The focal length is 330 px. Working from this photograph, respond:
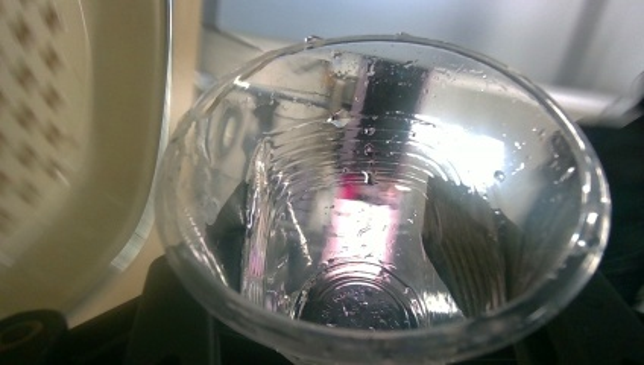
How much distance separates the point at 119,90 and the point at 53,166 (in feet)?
0.118

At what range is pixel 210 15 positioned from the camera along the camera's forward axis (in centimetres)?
168.4

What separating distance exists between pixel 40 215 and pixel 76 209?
0.011 m

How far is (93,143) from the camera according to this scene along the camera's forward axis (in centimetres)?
12.7

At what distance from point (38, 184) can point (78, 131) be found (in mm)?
23

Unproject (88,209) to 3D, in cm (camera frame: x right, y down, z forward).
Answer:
(-9.0, 1.0, 12.7)

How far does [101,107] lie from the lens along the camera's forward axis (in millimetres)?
126

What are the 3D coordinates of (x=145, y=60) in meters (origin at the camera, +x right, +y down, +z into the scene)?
(-0.069, -0.047, 0.128)

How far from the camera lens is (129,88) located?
5.04 inches

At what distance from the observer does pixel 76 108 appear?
12.0cm

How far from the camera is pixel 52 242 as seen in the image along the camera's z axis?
0.120 metres

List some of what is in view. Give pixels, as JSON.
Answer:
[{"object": "clear plastic cup", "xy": [378, 198]}]

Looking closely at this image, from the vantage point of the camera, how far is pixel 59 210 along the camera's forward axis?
0.400 ft

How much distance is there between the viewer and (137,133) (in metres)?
0.131
